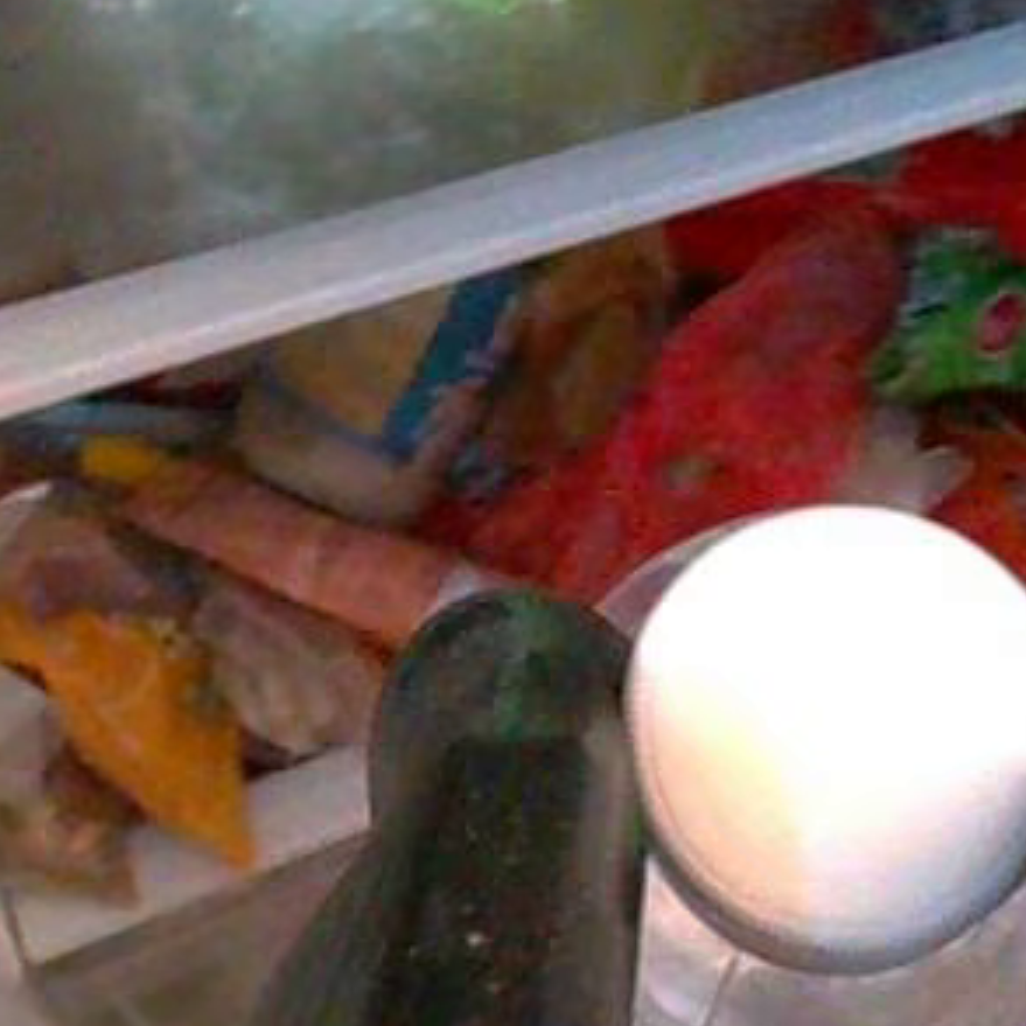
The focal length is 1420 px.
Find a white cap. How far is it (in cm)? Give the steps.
Location: (845, 698)
Opposite edges: (849, 509), (849, 971)
Size in the image = 971 - 509 = 462 px
Physical size ≈ 2.9 cm
Depth = focal length × physical size / size in the image = 1420 × 2.9 / 462 = 8.9 cm
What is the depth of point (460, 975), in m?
0.062
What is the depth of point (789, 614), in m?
0.089
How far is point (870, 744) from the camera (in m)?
0.086
